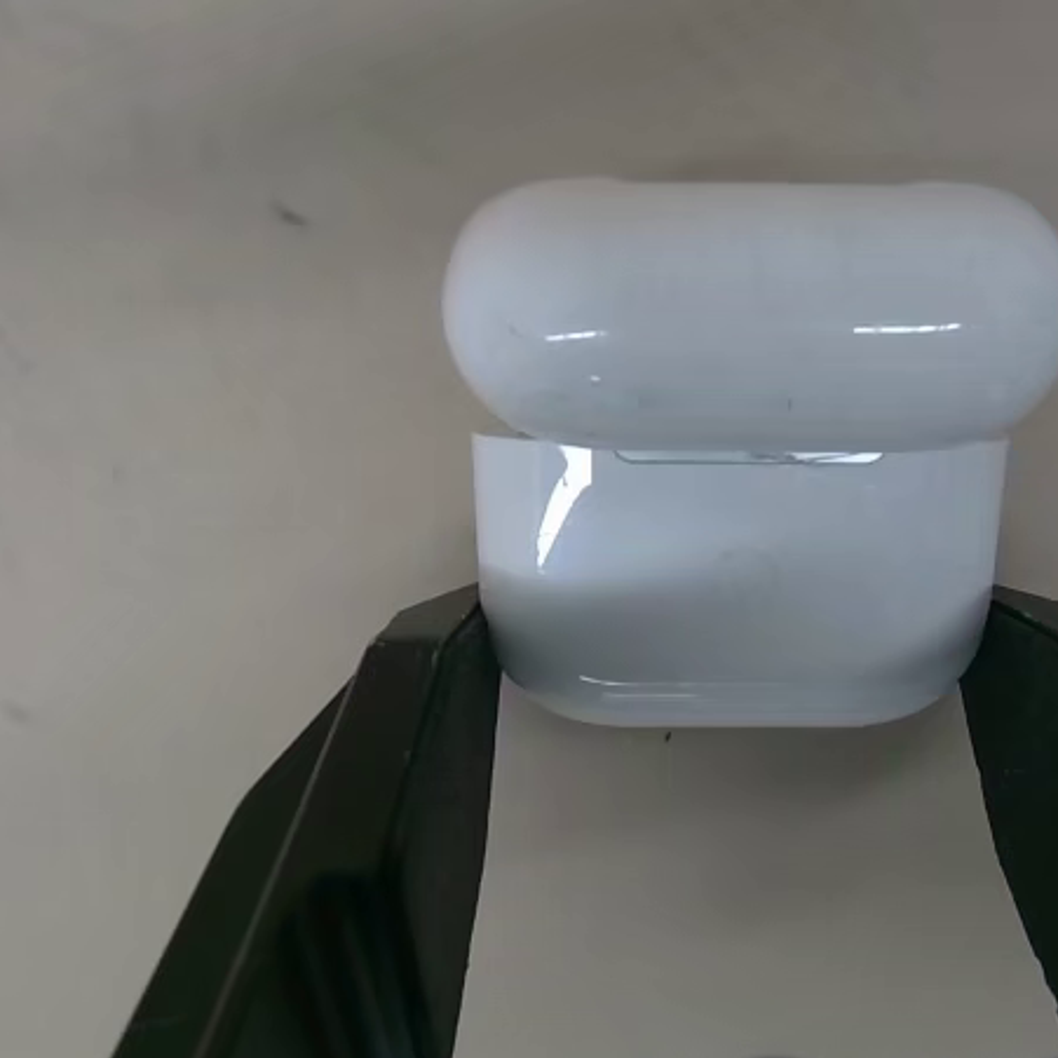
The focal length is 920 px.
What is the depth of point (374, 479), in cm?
9.3
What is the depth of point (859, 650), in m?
0.08
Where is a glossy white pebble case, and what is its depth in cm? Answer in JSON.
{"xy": [765, 381], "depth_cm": 7.0}
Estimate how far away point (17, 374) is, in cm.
9.8
